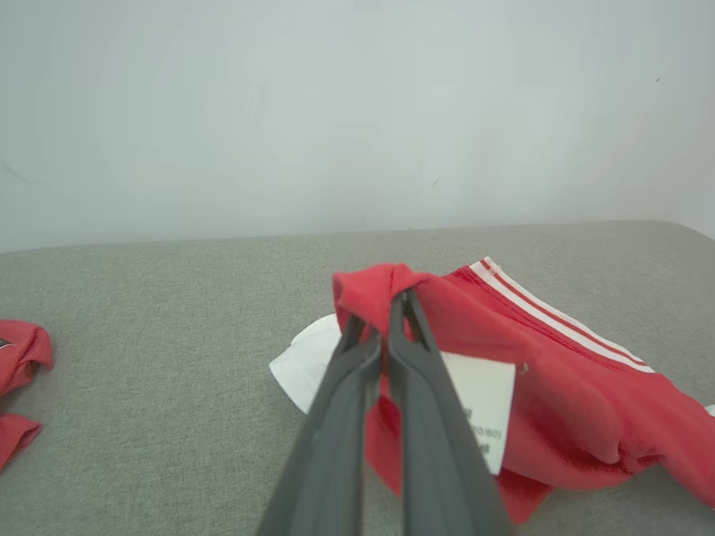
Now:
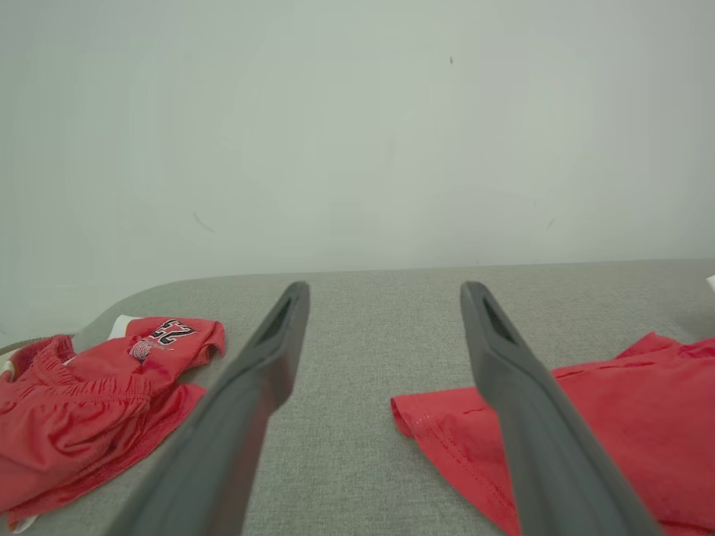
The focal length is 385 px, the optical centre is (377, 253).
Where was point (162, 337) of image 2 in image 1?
out of view
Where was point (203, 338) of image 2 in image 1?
[20, 353]
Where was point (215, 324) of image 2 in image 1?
[36, 330]
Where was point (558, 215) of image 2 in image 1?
[435, 179]
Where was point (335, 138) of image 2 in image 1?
[193, 79]
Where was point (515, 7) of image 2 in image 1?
out of view
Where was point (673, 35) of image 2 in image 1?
[553, 10]
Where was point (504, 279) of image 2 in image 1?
[388, 250]
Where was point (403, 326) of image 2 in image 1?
[278, 315]
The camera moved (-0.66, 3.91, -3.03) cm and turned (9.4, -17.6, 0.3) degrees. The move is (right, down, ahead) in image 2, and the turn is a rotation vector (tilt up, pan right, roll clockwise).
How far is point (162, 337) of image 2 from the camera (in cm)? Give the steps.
Match in image 1: out of view, so can't triangulate
Depth by eye: about 31.4 cm
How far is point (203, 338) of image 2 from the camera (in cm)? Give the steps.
Match in image 1: (20, 353)
Lens distortion: too large to triangulate
Depth by eye: about 31.2 cm
